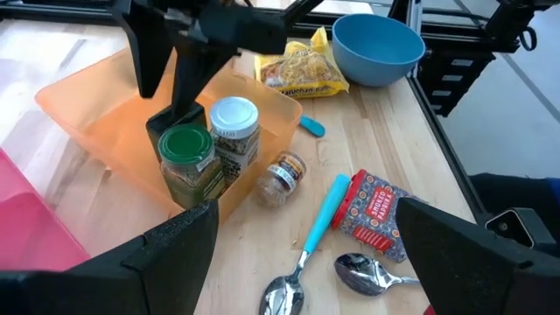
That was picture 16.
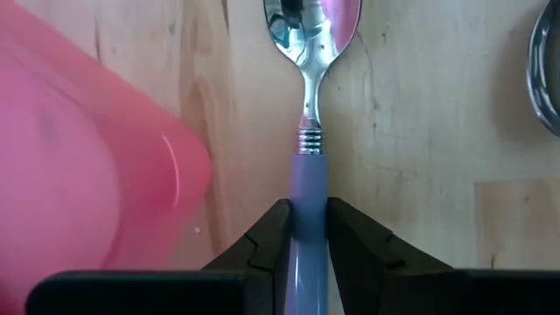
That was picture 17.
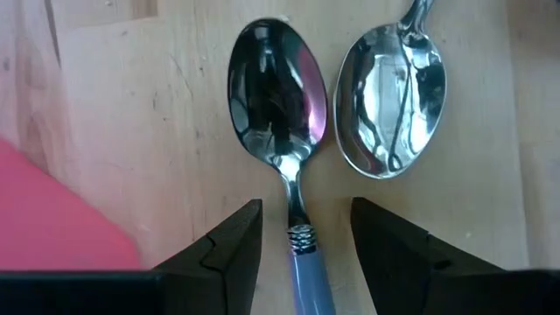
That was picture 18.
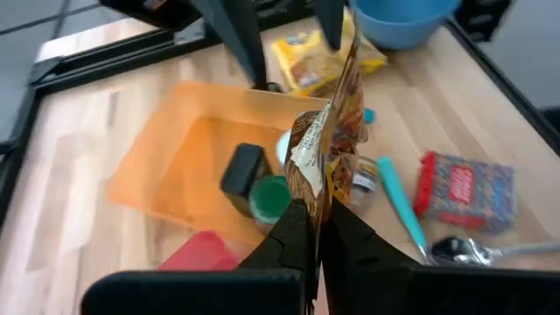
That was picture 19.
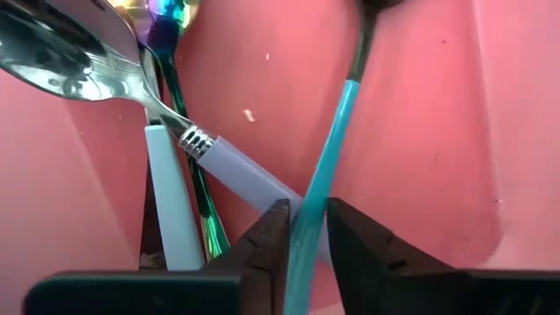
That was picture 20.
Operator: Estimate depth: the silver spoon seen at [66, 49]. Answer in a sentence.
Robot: As far as I can tell, the silver spoon seen at [66, 49] is 3.2 inches from the camera.
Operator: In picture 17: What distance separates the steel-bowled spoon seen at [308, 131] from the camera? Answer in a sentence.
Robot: Along the camera's viewing axis, the steel-bowled spoon seen at [308, 131] is 3.9 inches out.
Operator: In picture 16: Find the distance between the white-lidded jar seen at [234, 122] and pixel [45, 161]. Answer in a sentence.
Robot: The distance of the white-lidded jar seen at [234, 122] from pixel [45, 161] is about 10.1 inches.
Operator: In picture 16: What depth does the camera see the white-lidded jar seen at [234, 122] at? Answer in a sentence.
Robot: The white-lidded jar seen at [234, 122] sits 10.1 inches from the camera.
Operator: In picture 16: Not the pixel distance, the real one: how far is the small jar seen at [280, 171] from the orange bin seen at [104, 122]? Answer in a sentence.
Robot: A straight line from the small jar seen at [280, 171] to the orange bin seen at [104, 122] would be 10.1 inches long.
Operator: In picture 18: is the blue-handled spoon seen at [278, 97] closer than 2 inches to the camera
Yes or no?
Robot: No.
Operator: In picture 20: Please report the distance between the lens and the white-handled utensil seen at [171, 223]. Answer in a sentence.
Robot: The depth at the white-handled utensil seen at [171, 223] is 4.1 inches.
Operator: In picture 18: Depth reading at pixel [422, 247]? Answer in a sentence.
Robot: Pixel [422, 247] appears at a camera distance of 2.6 inches.
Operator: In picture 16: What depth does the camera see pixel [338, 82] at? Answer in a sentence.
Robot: The estimated depth of pixel [338, 82] from the camera is 17.0 inches.
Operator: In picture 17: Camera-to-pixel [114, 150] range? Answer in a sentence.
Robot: The depth of pixel [114, 150] is 4.2 inches.
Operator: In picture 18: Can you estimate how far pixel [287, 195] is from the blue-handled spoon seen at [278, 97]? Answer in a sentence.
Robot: A string stretched from the blue-handled spoon seen at [278, 97] to pixel [287, 195] would measure 1.4 inches.
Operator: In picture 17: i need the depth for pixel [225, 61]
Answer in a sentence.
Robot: Pixel [225, 61] has a depth from the camera of 4.1 inches.
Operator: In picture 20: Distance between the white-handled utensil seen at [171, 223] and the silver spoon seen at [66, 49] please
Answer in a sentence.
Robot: The real-world distance between the white-handled utensil seen at [171, 223] and the silver spoon seen at [66, 49] is approximately 2.5 inches.
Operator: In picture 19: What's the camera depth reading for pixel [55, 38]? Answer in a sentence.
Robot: Pixel [55, 38] lies at roughly 89.5 inches from the camera.
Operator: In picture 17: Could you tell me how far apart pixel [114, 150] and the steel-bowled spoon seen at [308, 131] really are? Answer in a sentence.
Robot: The steel-bowled spoon seen at [308, 131] lies at a distance from pixel [114, 150] of about 2.9 inches.
